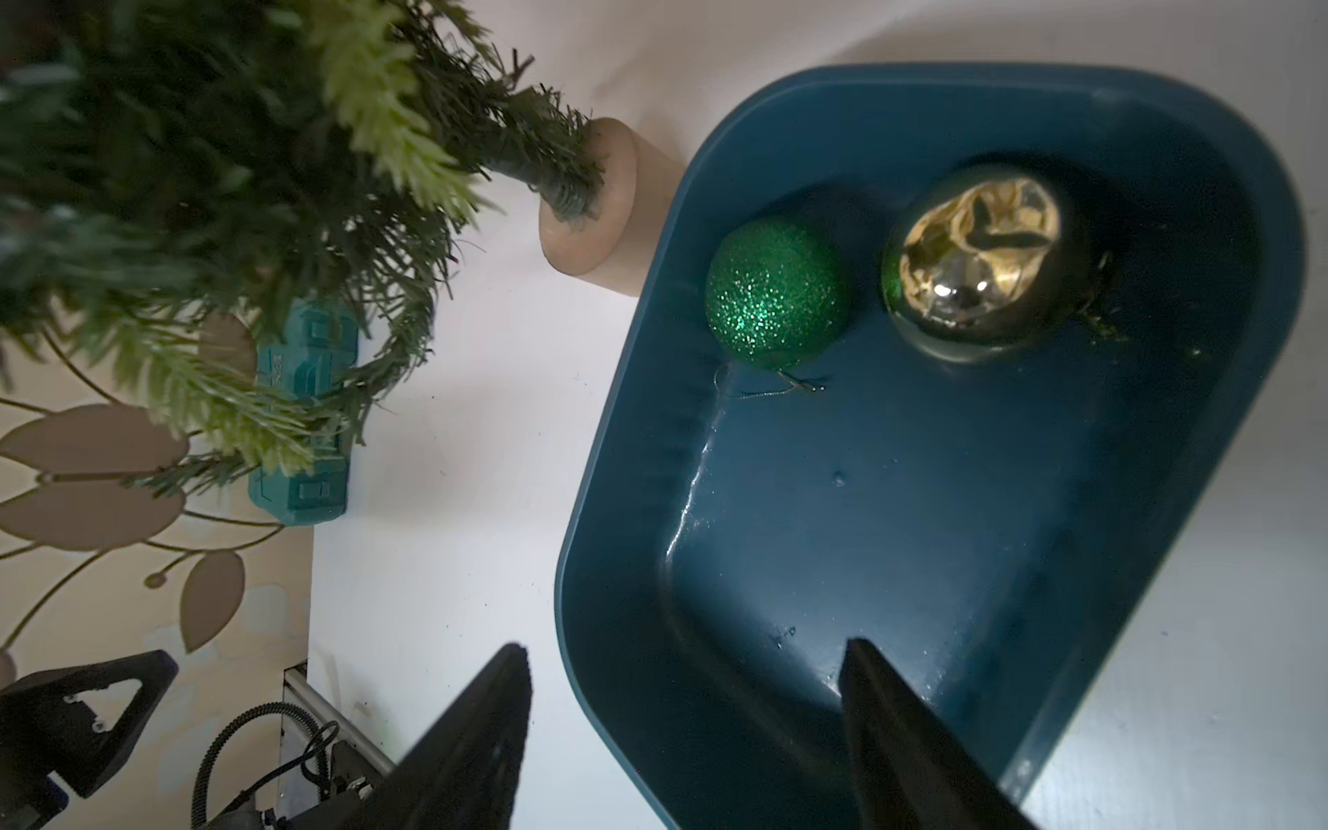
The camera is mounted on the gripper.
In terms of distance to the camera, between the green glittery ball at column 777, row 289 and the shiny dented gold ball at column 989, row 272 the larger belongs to the green glittery ball.
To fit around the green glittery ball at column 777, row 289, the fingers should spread 5.2 cm.
